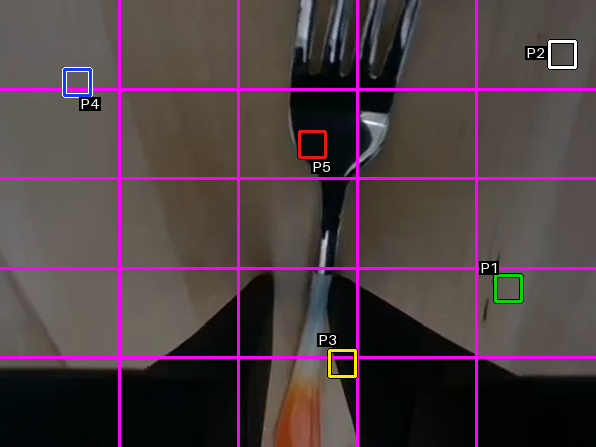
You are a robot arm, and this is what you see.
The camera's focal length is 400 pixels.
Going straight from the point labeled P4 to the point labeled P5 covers 0.047 m.
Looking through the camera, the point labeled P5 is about 0.083 m away.
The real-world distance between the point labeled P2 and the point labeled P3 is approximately 0.076 m.
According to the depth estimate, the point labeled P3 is 0.093 m from the camera.
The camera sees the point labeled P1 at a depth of 0.106 m.
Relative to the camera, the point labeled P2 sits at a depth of 0.078 m.
